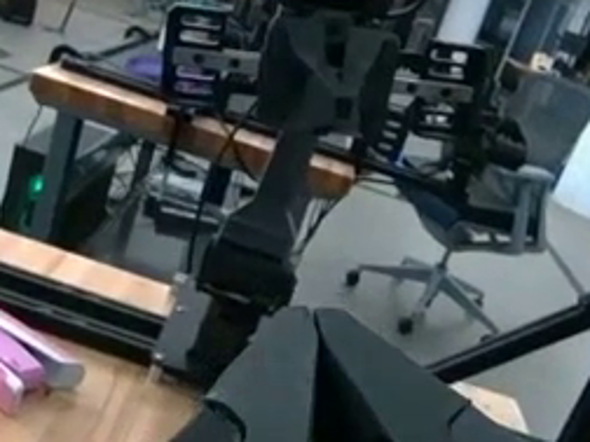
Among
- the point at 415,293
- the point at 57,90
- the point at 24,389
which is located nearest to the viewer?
the point at 24,389

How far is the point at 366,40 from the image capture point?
0.418 metres

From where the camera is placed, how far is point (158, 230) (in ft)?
9.150

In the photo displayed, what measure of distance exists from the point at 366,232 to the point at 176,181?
4.574 feet

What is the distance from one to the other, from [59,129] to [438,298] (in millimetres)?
2178

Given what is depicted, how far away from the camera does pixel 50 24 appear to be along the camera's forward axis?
5921 millimetres

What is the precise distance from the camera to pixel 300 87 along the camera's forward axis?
42.8 centimetres

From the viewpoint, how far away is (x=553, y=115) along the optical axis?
3258 millimetres

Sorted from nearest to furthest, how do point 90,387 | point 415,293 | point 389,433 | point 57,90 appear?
point 389,433 < point 90,387 < point 57,90 < point 415,293

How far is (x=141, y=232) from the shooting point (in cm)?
283.2

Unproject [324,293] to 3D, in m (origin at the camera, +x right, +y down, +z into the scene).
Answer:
(0.115, 0.298, 3.145)

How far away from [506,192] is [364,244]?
102.9 centimetres

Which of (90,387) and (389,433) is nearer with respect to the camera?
(389,433)

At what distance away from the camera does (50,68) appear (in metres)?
1.804

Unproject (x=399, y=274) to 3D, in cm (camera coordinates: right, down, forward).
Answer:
(45.8, 23.9, 341.3)

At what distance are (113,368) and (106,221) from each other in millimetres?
1982

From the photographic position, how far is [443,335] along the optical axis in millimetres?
3202

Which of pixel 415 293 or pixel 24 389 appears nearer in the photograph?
pixel 24 389

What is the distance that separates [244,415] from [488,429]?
2.2 centimetres

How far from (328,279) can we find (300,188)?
2608 millimetres

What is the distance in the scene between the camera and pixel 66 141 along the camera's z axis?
6.129 ft

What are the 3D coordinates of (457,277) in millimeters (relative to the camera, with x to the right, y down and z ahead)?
(797, 277, 3798)

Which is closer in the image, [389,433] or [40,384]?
[389,433]
